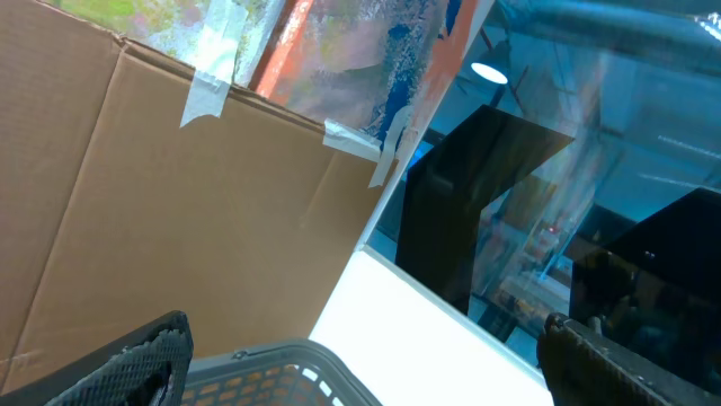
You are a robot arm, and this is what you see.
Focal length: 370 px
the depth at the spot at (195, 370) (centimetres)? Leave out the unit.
44.6
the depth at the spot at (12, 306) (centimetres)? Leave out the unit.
41.7
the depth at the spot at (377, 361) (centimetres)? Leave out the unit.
86.7
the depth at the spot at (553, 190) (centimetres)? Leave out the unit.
71.8
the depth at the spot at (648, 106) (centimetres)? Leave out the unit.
64.4
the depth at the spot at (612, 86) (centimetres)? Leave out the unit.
67.8
